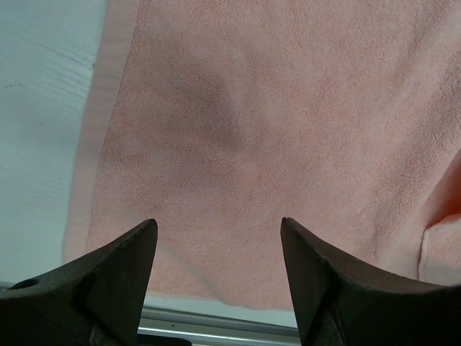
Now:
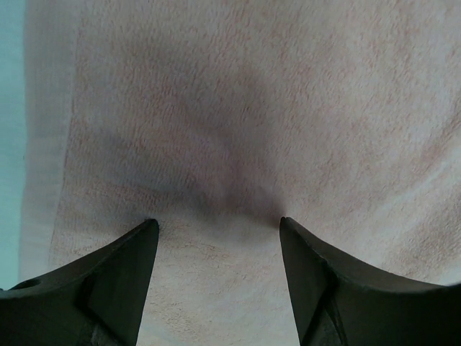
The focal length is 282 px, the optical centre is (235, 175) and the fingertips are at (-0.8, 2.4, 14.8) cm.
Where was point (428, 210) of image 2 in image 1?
[407, 129]
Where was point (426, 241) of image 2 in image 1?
[409, 158]
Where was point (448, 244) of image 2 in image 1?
[426, 156]
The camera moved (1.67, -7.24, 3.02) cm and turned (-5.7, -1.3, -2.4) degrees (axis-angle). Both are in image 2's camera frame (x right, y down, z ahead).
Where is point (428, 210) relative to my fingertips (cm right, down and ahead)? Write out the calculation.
Match in image 1: (407, 129)
Lens distortion: small
Without the rotation = (407, 129) rotated by (5.7, 1.3, 2.4) degrees = (422, 106)
Shift in y = 106 - 210 = -104 px
Pixels from centre = 106 - 175 = -69 px
Depth = (focal length · move down - pixels from centre · move ahead) / shift = (282 · (-7.24) - (-69) · 3.02) / (-104) = (-2041.68 - (-208.38)) / (-104) = -1833.3 / (-104) = 17.6 cm
Right of the camera ≈ 12.3 cm
Down from the camera ≈ 2.2 cm
From the fingertips = (right, down, depth) - fingertips = (12.3, 2.2, 17.6) - (-0.8, 2.4, 14.8) = (13.1, -0.2, 2.8) cm
Between the fingers? no
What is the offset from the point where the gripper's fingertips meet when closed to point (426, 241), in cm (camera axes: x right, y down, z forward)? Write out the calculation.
Match in image 1: (409, 158)
Lens distortion: small
Without the rotation = (409, 158) rotated by (5.7, 1.3, 2.4) degrees = (421, 137)
Shift in y = 137 - 241 = -104 px
Pixels from centre = 137 - 175 = -38 px
Depth = (focal length · move down - pixels from centre · move ahead) / shift = (282 · (-7.24) - (-38) · 3.02) / (-104) = (-2041.68 - (-114.76)) / (-104) = -1926.92 / (-104) = 18.5 cm
Right of the camera ≈ 12.8 cm
Down from the camera ≈ 4.4 cm
From the fingertips = (right, down, depth) - fingertips = (12.8, 4.4, 18.5) - (-0.8, 2.4, 14.8) = (13.6, 2.0, 3.7) cm
Between the fingers? no
